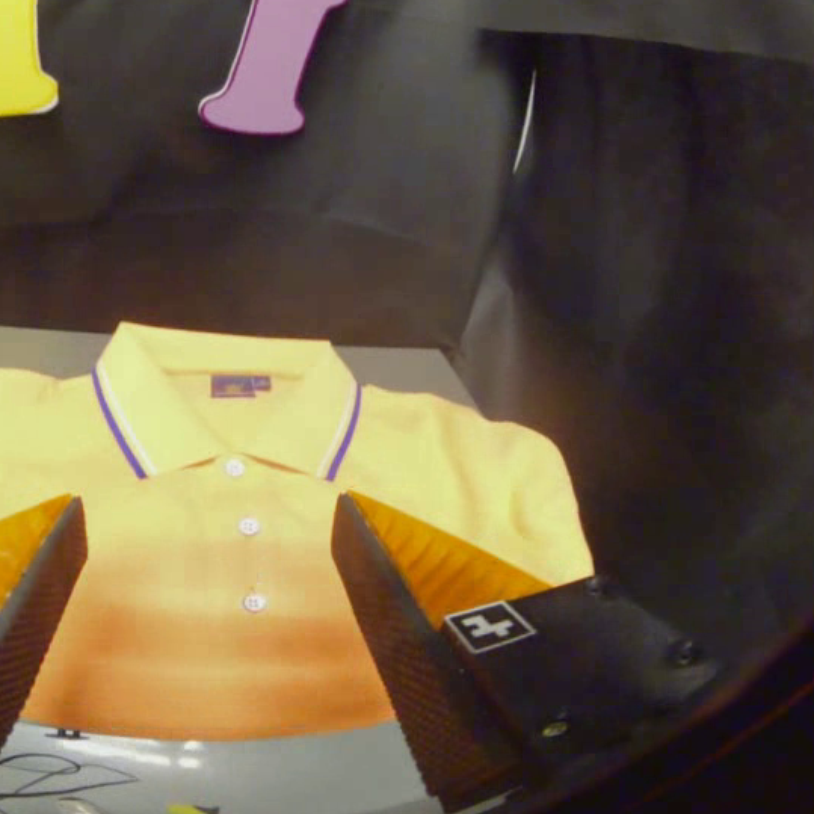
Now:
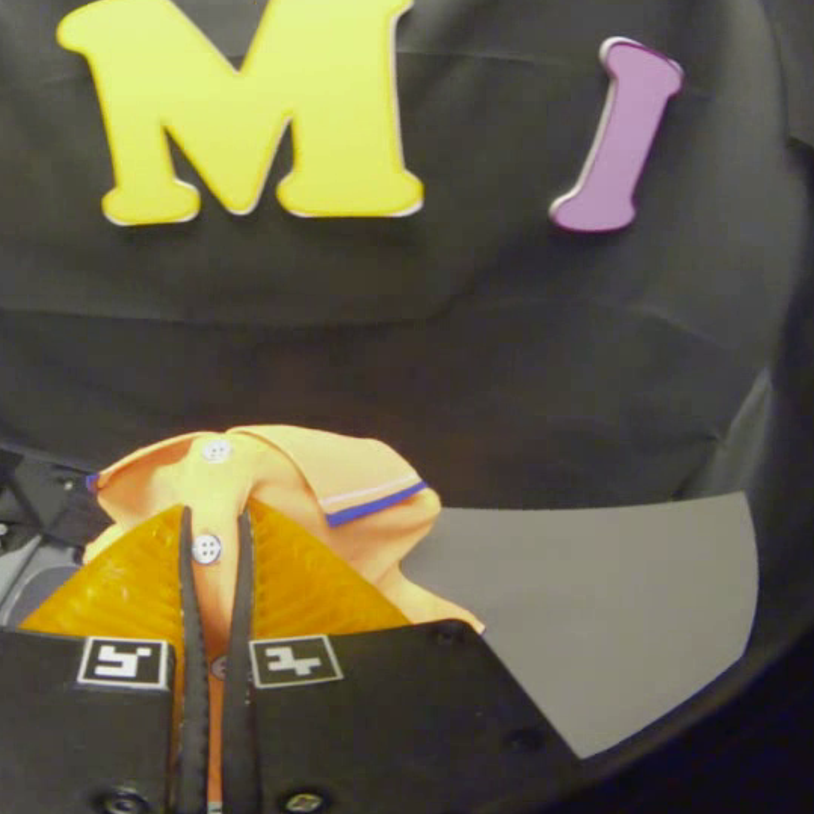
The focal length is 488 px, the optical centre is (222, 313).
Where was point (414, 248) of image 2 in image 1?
[67, 148]
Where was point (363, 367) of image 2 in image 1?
[26, 270]
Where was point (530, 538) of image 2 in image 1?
[77, 347]
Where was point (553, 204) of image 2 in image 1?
[200, 103]
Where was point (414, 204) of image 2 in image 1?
[51, 101]
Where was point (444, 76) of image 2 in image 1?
out of view
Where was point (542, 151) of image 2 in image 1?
[174, 51]
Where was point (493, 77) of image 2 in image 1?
out of view
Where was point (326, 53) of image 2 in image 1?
out of view
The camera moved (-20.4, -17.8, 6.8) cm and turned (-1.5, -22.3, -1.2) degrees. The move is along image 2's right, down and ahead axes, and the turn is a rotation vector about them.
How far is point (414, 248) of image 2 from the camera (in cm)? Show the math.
Same point in image 1: (67, 148)
Lens distortion: too large to triangulate
Estimated depth: about 52.5 cm
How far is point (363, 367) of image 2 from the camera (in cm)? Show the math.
Same point in image 1: (26, 270)
Lens distortion: too large to triangulate
Estimated depth: about 64.9 cm
